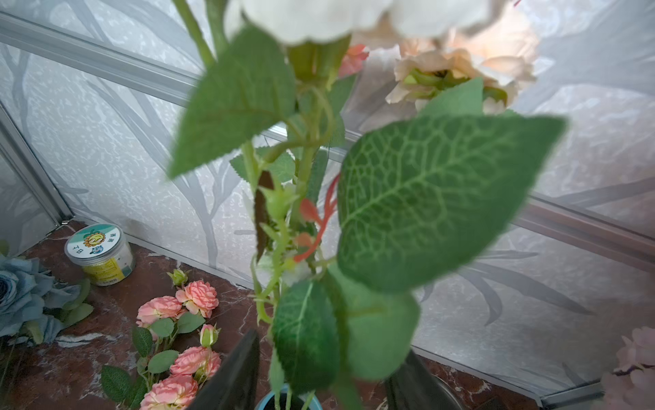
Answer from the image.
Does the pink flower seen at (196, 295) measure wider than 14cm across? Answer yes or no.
No
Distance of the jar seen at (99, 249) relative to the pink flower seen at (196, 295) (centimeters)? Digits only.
19.4
